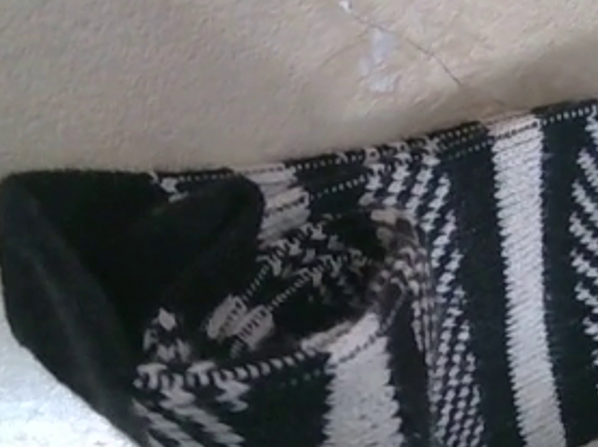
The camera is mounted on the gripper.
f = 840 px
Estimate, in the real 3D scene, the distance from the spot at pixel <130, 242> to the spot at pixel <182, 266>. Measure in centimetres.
0.8 centimetres
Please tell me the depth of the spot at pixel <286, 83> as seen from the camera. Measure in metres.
0.141 metres
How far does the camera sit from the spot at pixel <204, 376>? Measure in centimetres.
10.0 centimetres
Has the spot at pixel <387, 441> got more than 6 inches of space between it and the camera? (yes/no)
No
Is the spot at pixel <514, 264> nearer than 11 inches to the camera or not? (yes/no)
Yes
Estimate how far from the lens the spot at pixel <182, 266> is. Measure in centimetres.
12.1 centimetres
